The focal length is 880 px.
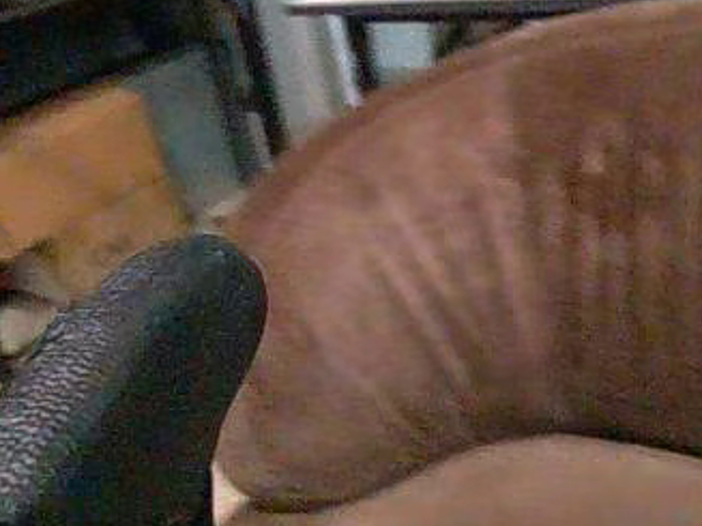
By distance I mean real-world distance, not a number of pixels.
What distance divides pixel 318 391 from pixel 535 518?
20.6cm

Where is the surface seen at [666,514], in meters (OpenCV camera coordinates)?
(0.246, 0.197, 0.673)

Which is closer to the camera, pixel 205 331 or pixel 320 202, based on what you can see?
pixel 205 331

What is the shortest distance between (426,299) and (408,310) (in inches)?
0.70

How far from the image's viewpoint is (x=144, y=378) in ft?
0.242

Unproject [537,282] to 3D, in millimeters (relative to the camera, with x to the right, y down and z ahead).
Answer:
(164, 17, 763)

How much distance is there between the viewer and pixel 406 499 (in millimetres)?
768

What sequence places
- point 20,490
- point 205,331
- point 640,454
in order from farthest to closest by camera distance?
point 640,454, point 205,331, point 20,490

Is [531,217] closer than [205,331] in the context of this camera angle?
No

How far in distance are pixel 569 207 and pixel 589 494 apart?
0.787ft

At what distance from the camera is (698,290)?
686mm

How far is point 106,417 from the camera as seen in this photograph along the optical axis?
0.069 meters

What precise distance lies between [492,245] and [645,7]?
0.257 meters

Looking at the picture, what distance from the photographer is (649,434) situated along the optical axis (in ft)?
2.477

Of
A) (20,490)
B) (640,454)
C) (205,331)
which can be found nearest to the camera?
(20,490)

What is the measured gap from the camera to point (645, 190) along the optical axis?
706mm

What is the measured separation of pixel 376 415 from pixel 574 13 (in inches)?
16.37

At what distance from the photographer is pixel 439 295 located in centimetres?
77.2

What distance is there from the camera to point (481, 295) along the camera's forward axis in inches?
30.46

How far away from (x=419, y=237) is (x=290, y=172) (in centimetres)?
13.0

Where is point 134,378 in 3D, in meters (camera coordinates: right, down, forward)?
(-0.017, 0.009, 0.073)

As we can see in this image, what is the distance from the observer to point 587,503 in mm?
702
